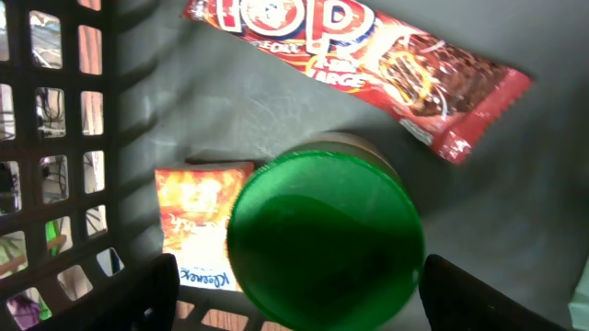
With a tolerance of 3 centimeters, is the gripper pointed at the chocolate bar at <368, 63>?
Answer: no
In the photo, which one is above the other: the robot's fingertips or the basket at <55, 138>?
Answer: In the photo, the basket at <55, 138> is above the robot's fingertips.
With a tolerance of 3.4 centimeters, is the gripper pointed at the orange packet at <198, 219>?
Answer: no
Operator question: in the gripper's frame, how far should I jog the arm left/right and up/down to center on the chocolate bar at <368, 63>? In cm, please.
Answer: The sideways and vertical offset from the gripper's axis to the chocolate bar at <368, 63> is 3.5 centimeters right and 5.3 centimeters up.
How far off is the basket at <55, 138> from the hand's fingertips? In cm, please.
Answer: Distance is 14.5 centimeters.
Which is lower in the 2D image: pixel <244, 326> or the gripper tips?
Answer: In the 2D image, pixel <244, 326> appears lower than the gripper tips.
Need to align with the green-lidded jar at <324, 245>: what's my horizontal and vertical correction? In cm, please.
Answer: It needs 0.9 centimeters right and 1.1 centimeters up.
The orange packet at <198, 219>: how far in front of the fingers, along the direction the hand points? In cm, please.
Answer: 6.3 centimeters in the pointing direction.
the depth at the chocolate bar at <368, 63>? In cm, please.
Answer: The chocolate bar at <368, 63> sits about 14.3 centimeters away.
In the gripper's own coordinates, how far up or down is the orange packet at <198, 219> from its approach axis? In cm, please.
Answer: The up/down move of the end effector in its own frame that lines it up with the orange packet at <198, 219> is 2.6 centimeters down.
